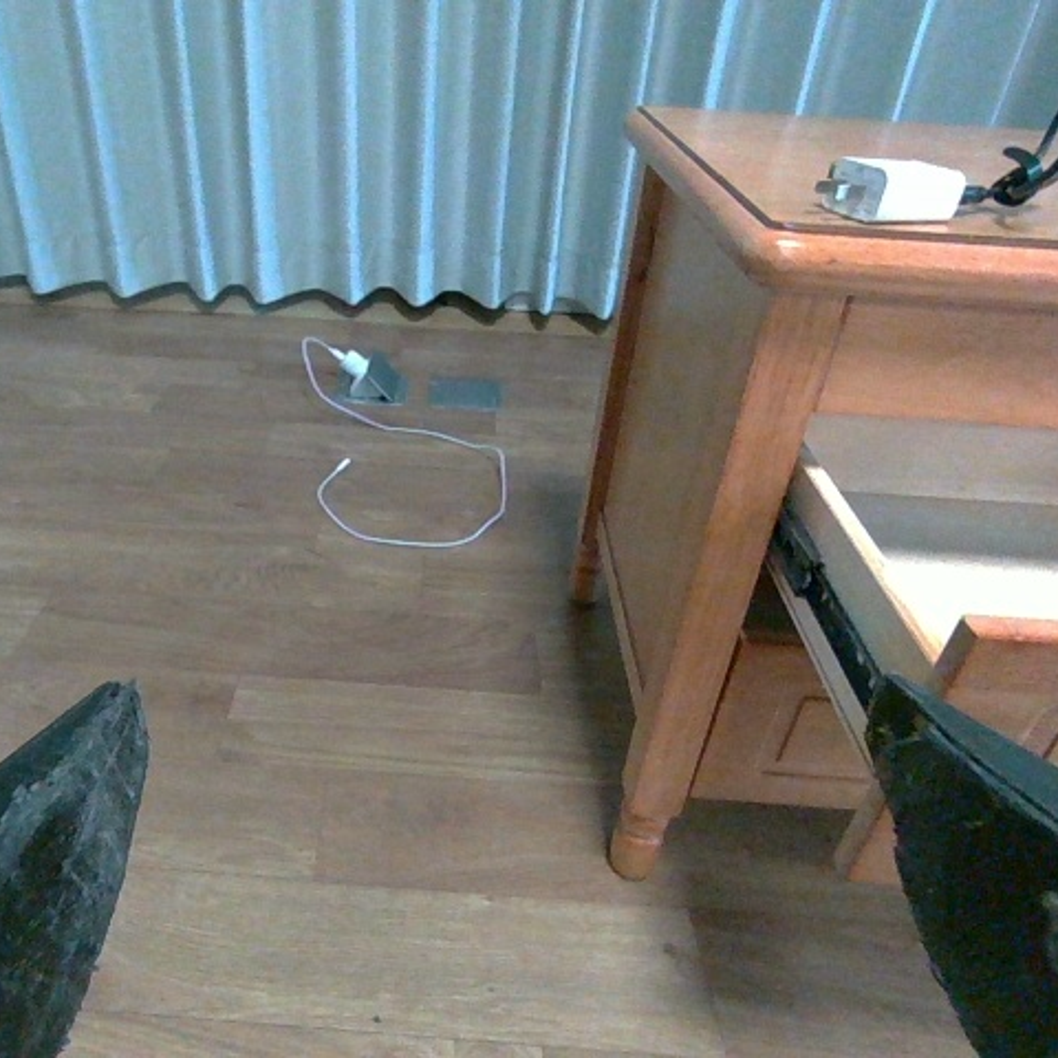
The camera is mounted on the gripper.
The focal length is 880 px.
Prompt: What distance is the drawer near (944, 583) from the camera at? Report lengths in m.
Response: 0.511

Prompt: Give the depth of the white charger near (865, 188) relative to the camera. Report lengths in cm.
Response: 39.4

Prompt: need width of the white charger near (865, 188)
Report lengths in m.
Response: 0.027

